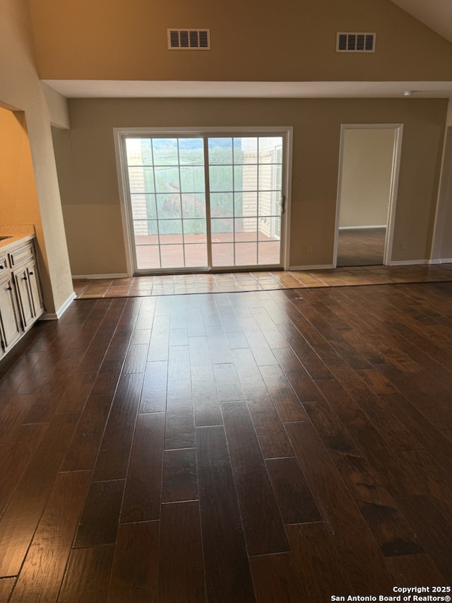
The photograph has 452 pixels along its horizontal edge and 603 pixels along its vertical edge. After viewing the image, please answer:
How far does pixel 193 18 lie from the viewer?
4.07 metres

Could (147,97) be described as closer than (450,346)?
No

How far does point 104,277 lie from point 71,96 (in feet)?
8.15

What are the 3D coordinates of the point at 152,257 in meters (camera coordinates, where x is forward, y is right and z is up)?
(6.07, -1.16, 0.69)

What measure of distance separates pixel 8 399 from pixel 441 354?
342 cm

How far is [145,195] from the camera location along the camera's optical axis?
5.77 meters

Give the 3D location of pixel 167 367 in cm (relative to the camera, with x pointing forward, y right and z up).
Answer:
(312, -48, -53)

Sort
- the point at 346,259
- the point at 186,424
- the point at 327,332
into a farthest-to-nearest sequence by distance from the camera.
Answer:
the point at 346,259 → the point at 327,332 → the point at 186,424

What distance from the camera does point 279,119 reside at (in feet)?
18.3

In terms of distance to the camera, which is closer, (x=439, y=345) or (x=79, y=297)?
(x=439, y=345)

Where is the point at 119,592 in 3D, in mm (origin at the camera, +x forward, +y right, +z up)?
(1430, -395, -1079)

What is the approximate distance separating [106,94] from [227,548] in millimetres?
5247

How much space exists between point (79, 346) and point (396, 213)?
517 centimetres

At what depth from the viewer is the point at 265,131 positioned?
5637 millimetres

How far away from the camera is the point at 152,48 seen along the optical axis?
13.4 ft

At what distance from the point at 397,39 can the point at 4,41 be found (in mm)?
4070

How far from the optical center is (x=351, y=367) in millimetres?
3072

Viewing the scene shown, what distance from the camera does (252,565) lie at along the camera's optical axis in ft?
4.98

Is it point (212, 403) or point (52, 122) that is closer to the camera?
point (212, 403)

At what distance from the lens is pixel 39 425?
7.91ft

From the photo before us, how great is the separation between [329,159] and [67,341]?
454 cm

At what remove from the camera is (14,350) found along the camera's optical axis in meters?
3.51

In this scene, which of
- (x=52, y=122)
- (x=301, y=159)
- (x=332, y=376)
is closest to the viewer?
(x=332, y=376)
